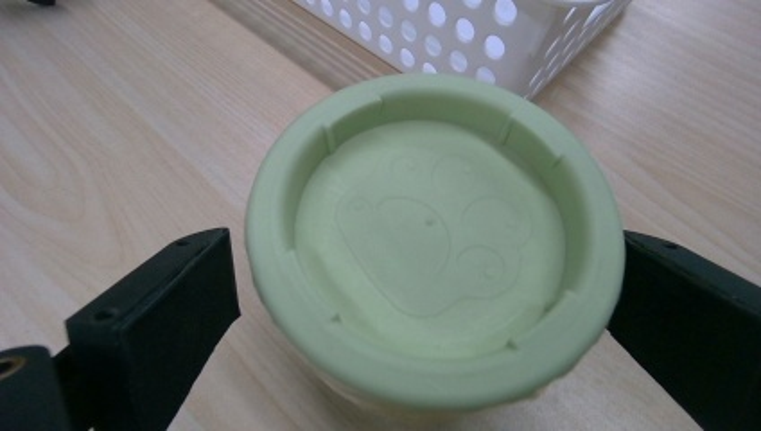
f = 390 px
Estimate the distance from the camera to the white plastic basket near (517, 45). 14 centimeters
